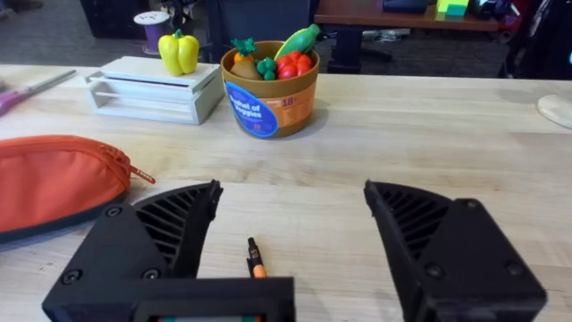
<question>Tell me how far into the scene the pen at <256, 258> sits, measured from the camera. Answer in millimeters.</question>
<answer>319 mm</answer>
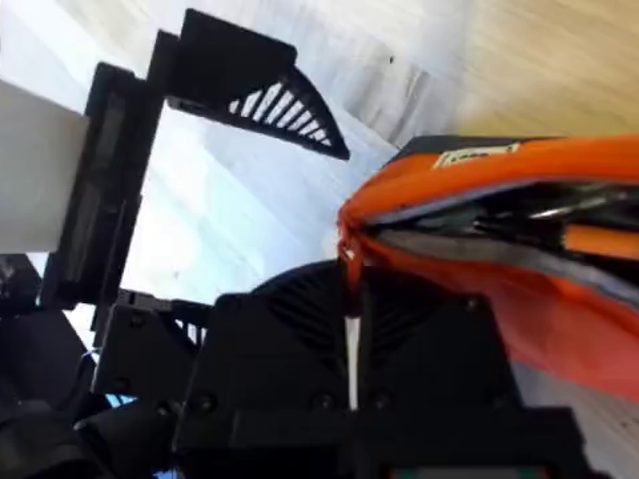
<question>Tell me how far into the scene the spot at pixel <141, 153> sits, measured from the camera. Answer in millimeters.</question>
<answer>211 mm</answer>
